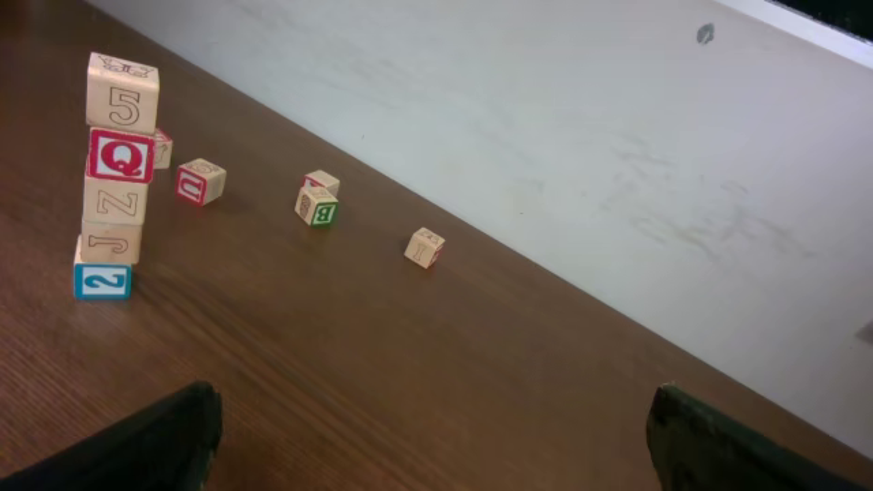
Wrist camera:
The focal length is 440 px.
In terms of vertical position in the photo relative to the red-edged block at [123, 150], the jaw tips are further down.
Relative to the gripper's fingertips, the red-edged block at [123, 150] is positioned 17cm to the left, 2cm up and 17cm forward.
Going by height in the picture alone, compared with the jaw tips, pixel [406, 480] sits lower.
